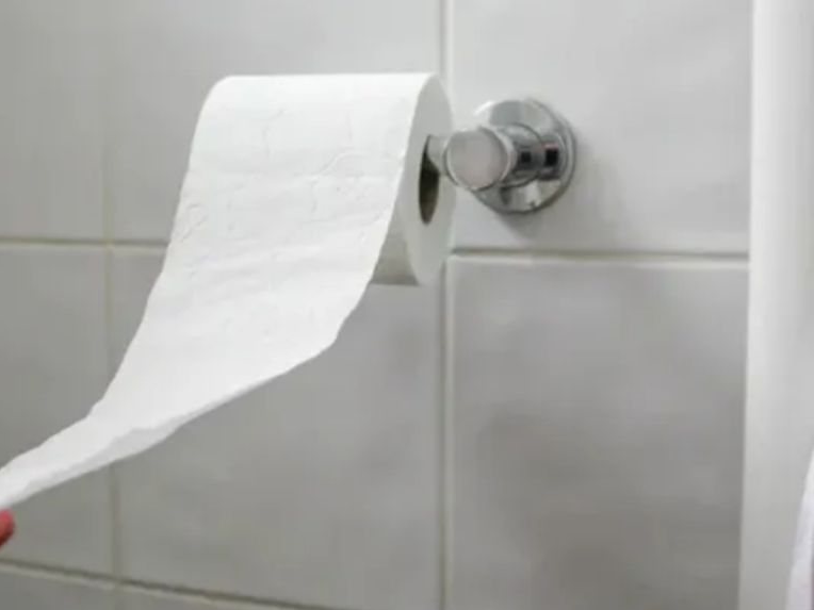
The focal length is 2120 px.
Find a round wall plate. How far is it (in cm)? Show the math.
Position in the image: (552, 155)
Edge pixels: (528, 98), (532, 212)
Apparent size = sqrt((532 - 528)**2 + (212 - 98)**2) = 114 px
Real size ~ 5.5 cm
Distance = focal length * real size / apparent size = 2120 * 5.5 / 114 = 102.3 cm
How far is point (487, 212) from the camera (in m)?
1.040
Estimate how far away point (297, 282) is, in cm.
93.6
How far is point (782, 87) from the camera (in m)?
0.863
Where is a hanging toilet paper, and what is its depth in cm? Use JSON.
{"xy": [260, 258], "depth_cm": 95.4}
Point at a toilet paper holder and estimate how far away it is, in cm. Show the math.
Position in the image: (507, 157)
Edge pixels: (424, 160), (574, 154)
Apparent size = sqrt((574 - 424)**2 + (160 - 154)**2) = 150 px
Real size ~ 7.1 cm
Distance = focal length * real size / apparent size = 2120 * 7.1 / 150 = 100.3 cm
